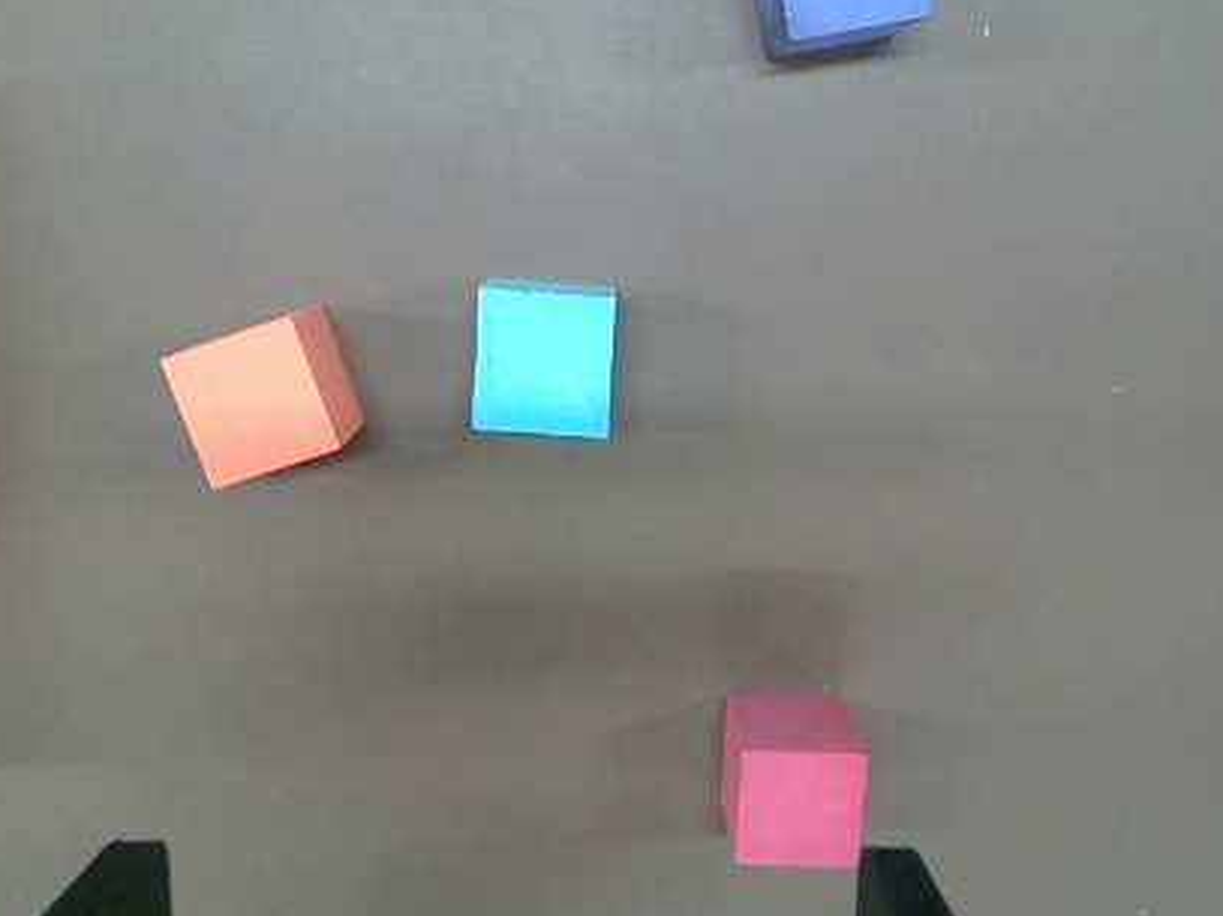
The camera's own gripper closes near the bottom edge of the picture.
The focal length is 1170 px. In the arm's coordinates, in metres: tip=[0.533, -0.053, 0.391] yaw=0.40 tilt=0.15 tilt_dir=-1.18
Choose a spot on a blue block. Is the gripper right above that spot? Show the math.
Blue block: at (545, 337)
Spot straight below the gripper: (569, 393)
Error right in the image ≈ -0.010 m
Error up in the image ≈ 0.024 m
Image right, in the arm's axes = (cos(yaw), sin(yaw)) = (cos(0.40), sin(0.40)) = (0.921, 0.389)
Image up, in the arm's axes = (-sin(yaw), cos(yaw)) = (-0.389, 0.921)
Move = error right × image right + error up × image up = -0.010 × (0.921, 0.389) + 0.024 × (-0.389, 0.921) = (-0.019, 0.018) m
Goal = tip + move = (0.533, -0.053) + (-0.019, 0.018) = (0.514, -0.035) m
Length of the move = √((-0.019)² + 0.018²) = 0.026 m
Lined up (within 0.02 m)? 0.026 ≥ 0.02, so no
